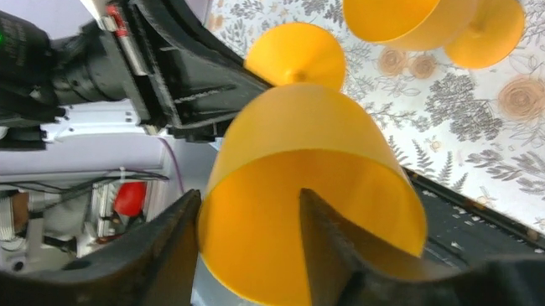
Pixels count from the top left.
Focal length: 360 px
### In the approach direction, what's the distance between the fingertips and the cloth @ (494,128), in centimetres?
~16.2 centimetres.

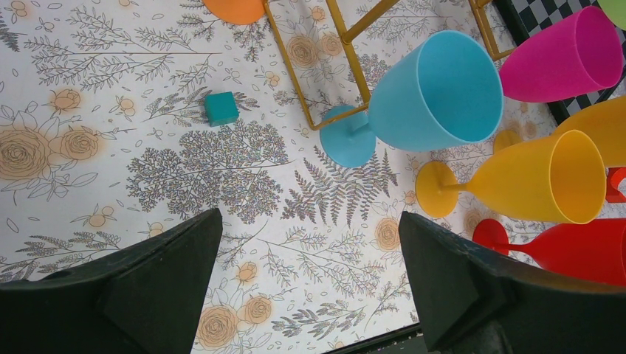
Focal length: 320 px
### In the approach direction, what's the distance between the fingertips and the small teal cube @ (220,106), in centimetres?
~16.1 centimetres.

